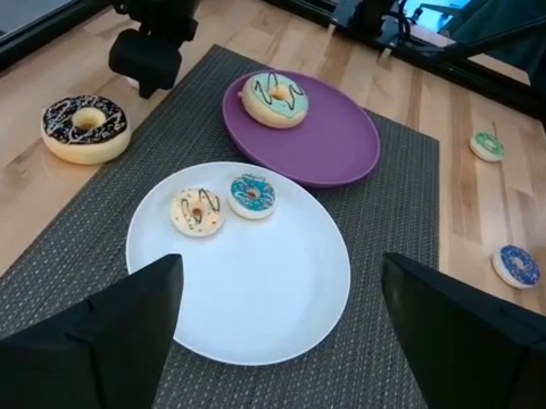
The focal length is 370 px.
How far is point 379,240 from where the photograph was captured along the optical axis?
40.1 centimetres

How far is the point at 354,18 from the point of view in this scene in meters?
0.665

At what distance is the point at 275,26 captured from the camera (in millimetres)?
628

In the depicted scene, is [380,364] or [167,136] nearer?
[380,364]

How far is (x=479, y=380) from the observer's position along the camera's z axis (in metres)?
0.068

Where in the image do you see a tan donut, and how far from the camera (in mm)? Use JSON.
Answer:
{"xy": [195, 213], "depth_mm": 329}

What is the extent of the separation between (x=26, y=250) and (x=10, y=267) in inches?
0.68

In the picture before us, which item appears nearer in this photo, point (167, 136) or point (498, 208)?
point (167, 136)

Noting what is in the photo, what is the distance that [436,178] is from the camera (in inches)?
19.58

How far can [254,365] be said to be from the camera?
284 millimetres

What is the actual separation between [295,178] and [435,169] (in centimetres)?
23.1

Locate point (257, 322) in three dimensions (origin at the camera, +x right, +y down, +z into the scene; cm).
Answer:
(-1.3, 9.7, 30.1)

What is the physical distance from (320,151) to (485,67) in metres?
0.481

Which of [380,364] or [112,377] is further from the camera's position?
[380,364]

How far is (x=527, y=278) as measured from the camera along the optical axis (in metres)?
0.408

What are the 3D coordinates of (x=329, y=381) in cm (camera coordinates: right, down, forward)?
(4.5, 14.1, 29.4)

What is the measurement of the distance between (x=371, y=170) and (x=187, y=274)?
0.272m

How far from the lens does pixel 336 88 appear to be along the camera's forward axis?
56.3cm
